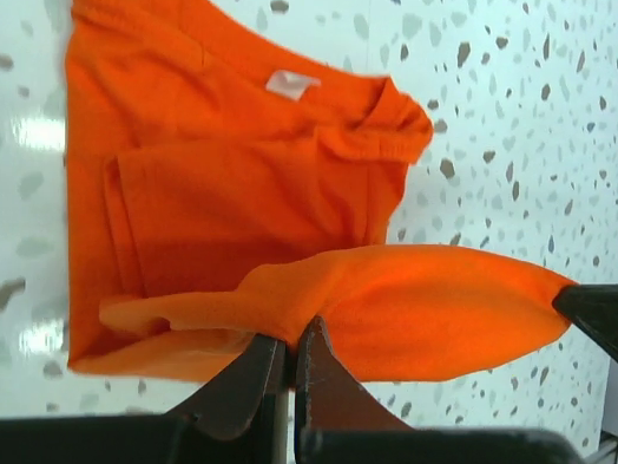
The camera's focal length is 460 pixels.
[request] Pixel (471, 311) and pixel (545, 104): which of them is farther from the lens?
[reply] pixel (545, 104)
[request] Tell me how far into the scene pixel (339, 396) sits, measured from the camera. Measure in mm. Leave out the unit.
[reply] 80
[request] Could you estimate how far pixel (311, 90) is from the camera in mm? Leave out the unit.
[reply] 319
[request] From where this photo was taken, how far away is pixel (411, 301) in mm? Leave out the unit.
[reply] 188
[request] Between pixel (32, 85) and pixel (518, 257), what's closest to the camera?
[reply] pixel (32, 85)
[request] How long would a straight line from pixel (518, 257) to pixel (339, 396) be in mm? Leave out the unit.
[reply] 468
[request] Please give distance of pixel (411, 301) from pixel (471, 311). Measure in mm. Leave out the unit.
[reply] 35
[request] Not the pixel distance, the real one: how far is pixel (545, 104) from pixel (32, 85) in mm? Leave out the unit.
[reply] 472
